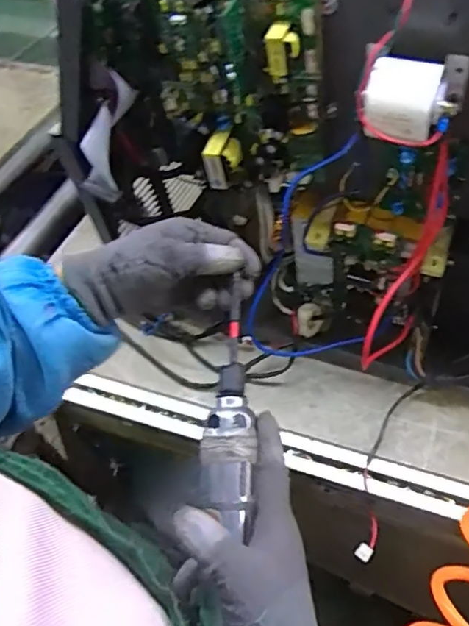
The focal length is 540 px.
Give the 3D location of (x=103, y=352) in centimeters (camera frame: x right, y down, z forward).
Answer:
(-10.2, 3.1, 45.4)

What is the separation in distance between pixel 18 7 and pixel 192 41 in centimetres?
114.5

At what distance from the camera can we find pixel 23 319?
40.4cm

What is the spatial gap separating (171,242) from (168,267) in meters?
0.021

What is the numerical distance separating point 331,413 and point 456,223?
0.860ft

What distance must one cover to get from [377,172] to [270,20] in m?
0.190

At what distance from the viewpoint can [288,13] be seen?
44.8cm

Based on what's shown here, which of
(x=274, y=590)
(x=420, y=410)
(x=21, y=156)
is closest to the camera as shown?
(x=274, y=590)

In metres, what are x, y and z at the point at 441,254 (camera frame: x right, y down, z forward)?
(0.216, -0.062, 0.539)

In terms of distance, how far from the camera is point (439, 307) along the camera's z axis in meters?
0.628

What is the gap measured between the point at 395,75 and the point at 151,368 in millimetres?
458

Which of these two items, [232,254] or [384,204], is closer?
[232,254]

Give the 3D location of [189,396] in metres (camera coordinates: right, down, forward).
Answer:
(-0.052, 0.102, 0.691)

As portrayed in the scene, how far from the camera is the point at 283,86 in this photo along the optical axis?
0.496 m

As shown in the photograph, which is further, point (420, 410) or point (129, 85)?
point (420, 410)

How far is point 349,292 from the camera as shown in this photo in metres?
0.623

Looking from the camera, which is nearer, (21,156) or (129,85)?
(129,85)

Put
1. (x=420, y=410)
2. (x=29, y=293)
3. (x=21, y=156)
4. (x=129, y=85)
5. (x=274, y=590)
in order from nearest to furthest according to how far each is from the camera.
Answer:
1. (x=274, y=590)
2. (x=29, y=293)
3. (x=129, y=85)
4. (x=420, y=410)
5. (x=21, y=156)

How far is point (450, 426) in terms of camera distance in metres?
0.607

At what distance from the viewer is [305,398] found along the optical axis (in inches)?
25.92

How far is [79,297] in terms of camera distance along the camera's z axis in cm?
44.4

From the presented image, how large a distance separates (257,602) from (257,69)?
41.8 centimetres

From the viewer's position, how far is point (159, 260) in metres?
0.425
